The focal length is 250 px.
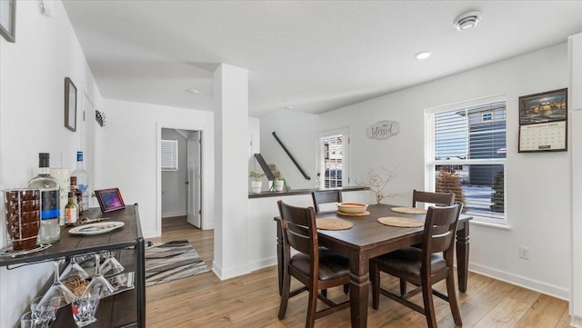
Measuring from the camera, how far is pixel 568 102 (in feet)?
6.40

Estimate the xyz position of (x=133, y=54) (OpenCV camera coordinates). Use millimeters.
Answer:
(-1566, -1083, 2529)

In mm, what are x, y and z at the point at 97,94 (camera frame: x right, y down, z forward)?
(-2720, -973, 3588)

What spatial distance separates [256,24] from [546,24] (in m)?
2.31

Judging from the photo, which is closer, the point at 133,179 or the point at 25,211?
the point at 25,211

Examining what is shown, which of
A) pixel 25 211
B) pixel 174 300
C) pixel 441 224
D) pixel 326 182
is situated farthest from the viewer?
pixel 326 182

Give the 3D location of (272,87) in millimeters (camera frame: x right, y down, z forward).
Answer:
(-262, -1072, 3576)

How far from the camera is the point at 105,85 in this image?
11.3ft

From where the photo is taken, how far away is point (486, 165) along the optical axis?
289 cm

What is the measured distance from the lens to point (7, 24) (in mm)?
908

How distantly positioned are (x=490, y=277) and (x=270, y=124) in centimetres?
528

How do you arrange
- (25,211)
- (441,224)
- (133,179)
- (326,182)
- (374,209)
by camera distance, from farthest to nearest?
(326,182) → (133,179) → (374,209) → (441,224) → (25,211)

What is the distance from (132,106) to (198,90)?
1.47m

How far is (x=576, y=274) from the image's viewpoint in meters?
1.90

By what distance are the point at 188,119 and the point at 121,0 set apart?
3.15m

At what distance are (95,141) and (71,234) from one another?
3010 millimetres

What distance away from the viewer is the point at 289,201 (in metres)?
3.24

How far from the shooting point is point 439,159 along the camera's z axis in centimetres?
331

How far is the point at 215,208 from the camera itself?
2947mm

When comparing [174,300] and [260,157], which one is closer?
[174,300]

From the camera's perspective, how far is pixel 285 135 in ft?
20.2

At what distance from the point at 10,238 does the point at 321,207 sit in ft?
9.95

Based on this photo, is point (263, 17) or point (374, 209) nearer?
point (263, 17)
